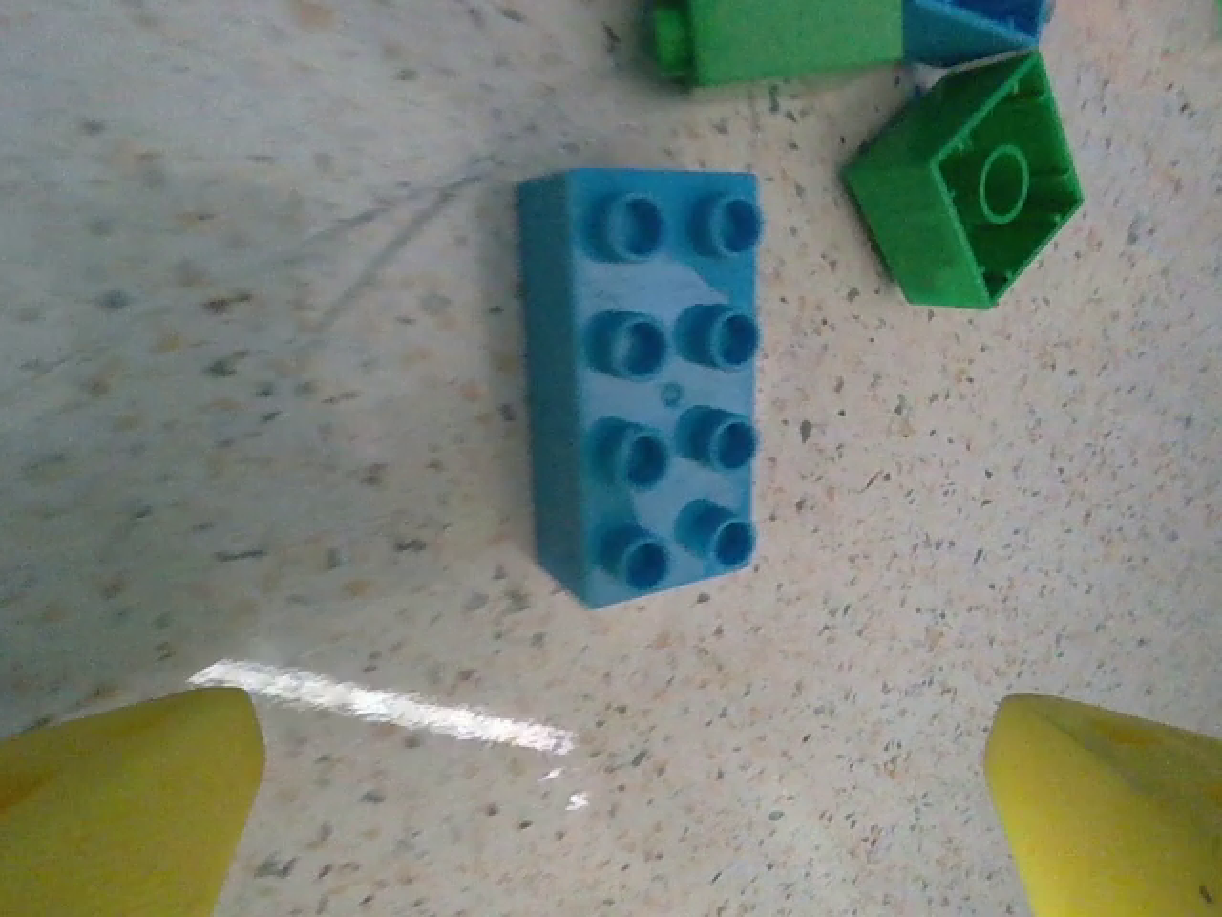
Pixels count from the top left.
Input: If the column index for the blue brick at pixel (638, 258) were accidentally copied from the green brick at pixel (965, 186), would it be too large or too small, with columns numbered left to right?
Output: too large
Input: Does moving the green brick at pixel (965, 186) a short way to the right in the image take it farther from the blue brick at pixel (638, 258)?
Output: yes
